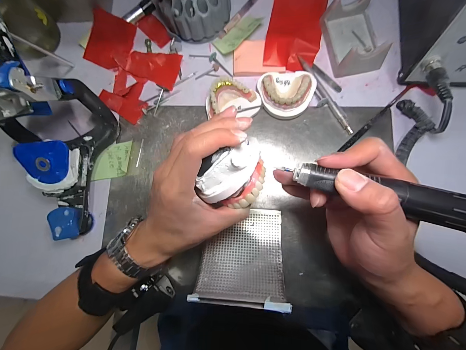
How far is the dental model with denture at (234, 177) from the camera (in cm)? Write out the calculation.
Endpoints: (247, 138), (247, 207)
True size ≈ 6.1 cm
Size in the image = 207 − 138 = 69 px
Focal length ≈ 210 px
Depth = focal length × true size ÷ size in the image = 210 × 6.1 ÷ 69 = 18.6 cm
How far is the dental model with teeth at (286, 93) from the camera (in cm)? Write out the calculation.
Endpoints: (256, 87), (316, 87)
True size ≈ 8.2 cm
Size in the image = 316 − 256 = 60 px
Depth = focal length × true size ÷ size in the image = 210 × 8.2 ÷ 60 = 28.7 cm
